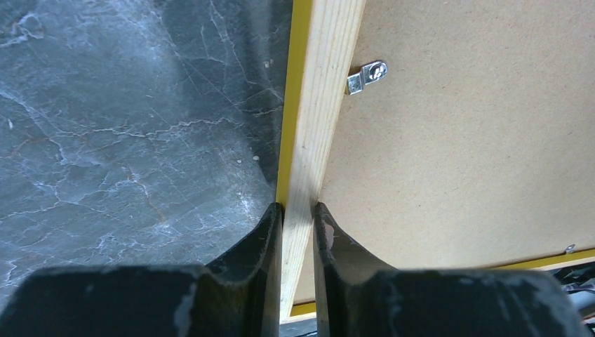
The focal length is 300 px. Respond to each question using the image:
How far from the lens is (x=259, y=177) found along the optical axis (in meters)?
0.146

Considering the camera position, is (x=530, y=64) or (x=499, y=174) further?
(x=499, y=174)

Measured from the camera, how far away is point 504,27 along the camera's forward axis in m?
0.111

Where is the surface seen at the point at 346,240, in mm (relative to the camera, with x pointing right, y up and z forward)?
(14, -22, 94)

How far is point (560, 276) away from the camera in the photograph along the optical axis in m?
0.397

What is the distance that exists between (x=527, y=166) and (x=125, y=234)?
231mm

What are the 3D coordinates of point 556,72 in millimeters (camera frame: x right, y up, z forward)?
(112, 43, 133)

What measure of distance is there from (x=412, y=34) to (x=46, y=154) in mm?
140

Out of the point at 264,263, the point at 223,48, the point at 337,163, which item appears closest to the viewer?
the point at 264,263

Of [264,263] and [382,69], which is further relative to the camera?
[382,69]

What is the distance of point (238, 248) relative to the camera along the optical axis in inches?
3.51

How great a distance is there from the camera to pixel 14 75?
0.296 ft

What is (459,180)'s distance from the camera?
176 mm

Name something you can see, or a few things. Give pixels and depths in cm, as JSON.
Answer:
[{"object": "small metal clip", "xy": [368, 76], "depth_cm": 11.3}]

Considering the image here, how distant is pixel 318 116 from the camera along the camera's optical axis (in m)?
0.110

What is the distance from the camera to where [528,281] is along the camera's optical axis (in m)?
0.033

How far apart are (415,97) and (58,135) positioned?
0.136m
